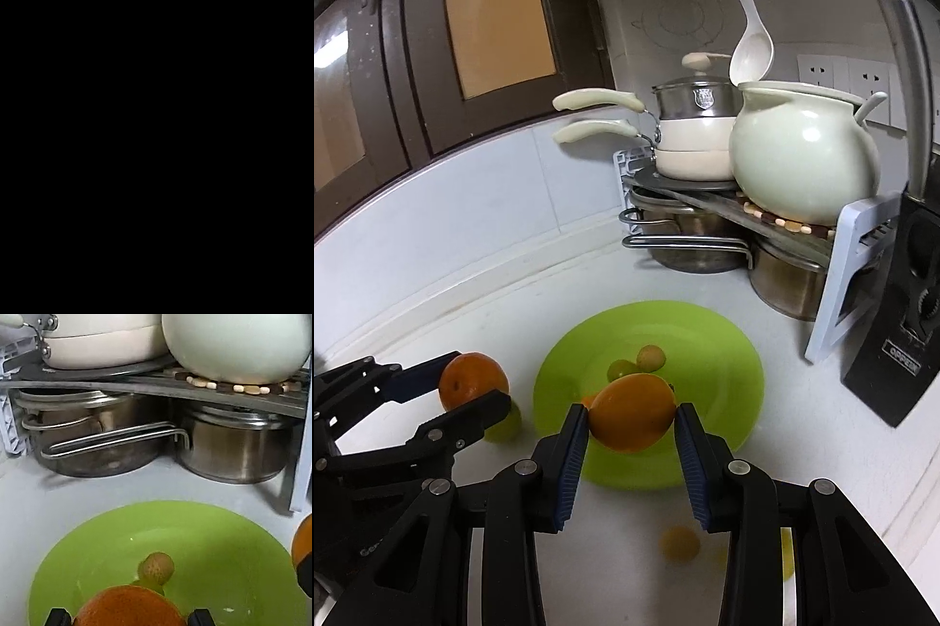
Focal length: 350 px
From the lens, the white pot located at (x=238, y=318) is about 0.278 m away.
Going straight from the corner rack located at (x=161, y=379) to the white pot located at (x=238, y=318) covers 0.110 m.
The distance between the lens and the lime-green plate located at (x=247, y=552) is 0.297 m.
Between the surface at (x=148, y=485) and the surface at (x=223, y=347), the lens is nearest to the surface at (x=223, y=347).
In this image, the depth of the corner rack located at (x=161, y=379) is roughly 0.359 m.
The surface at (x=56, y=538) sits 0.339 m from the camera.
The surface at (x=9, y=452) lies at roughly 0.495 m from the camera.
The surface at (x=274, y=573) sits 0.271 m from the camera.
